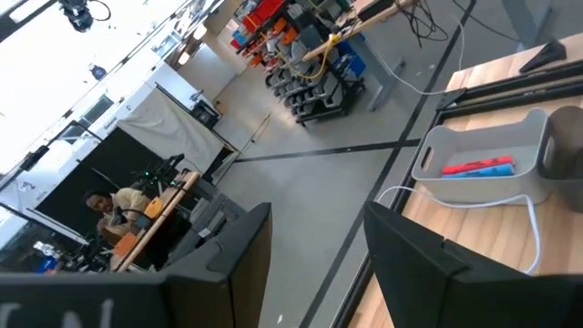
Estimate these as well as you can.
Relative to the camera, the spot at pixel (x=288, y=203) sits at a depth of 2.91 metres.
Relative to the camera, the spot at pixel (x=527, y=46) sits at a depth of 1.92 metres.
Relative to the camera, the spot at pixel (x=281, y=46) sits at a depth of 2.95 metres.
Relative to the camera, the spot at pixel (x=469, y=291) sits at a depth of 0.05 metres.
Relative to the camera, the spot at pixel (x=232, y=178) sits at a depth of 4.72 metres.
